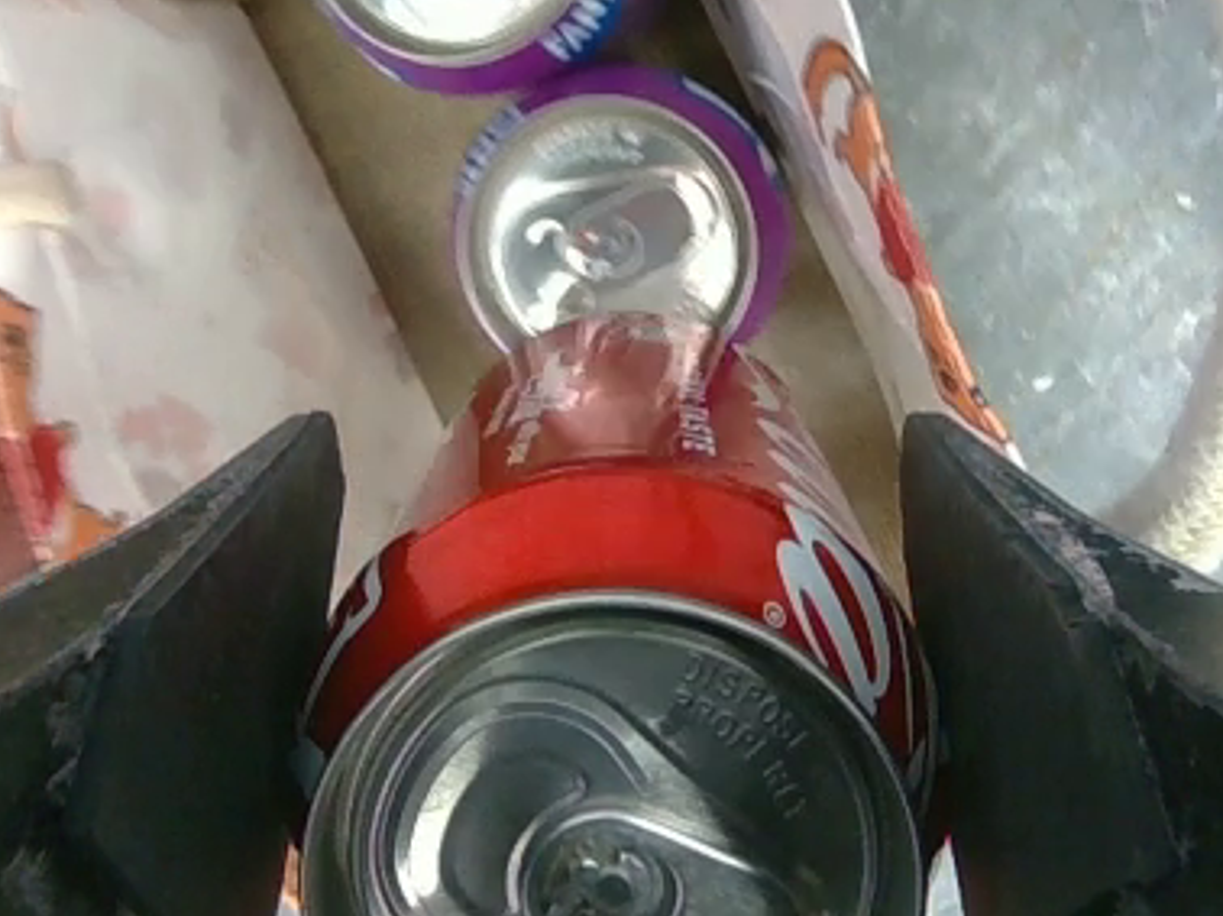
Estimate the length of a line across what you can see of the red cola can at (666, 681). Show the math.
Actual size ~ 5.5 cm
Edges: (319, 677), (931, 685)
Apparent size = sqrt((931 - 319)**2 + (685 - 677)**2) = 612 px
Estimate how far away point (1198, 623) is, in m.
0.09
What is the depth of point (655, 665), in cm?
10.3
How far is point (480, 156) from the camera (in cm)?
23.4
